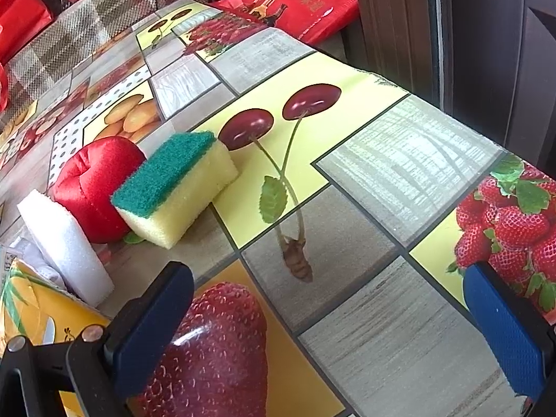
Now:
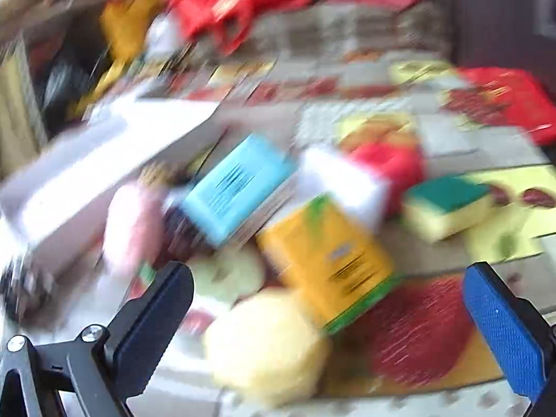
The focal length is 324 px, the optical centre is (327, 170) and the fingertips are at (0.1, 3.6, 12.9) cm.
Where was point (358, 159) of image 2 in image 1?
[61, 185]
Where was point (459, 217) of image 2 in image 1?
[183, 197]
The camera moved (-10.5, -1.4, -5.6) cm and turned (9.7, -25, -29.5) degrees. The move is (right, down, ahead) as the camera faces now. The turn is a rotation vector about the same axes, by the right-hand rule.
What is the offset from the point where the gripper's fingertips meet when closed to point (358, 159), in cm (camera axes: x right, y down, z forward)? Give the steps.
Match in image 1: (61, 185)
Lens distortion: too large to triangulate
Depth ≈ 25.9 cm
Right of the camera = (x − centre x) × depth ÷ focal length = (358 − 327) × 25.9 ÷ 324 = 2.5 cm
Down from the camera = (y − centre y) × depth ÷ focal length = (159 − 170) × 25.9 ÷ 324 = -0.9 cm
From the fingertips = (right, down, depth) − fingertips = (2.5, -0.9, 25.9) − (0.1, 3.6, 12.9) = (2.4, -4.5, 13.0) cm
Would closing now pinch that exact spot? no
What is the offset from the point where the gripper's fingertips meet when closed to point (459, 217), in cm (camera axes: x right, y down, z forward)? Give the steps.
Match in image 1: (183, 197)
Lens distortion: too large to triangulate
Depth ≈ 21.1 cm
Right of the camera ≈ 9.2 cm
Down from the camera ≈ 3.2 cm
From the fingertips = (right, down, depth) − fingertips = (9.2, 3.2, 21.1) − (0.1, 3.6, 12.9) = (9.1, -0.4, 8.2) cm
Would closing now pinch that exact spot? no
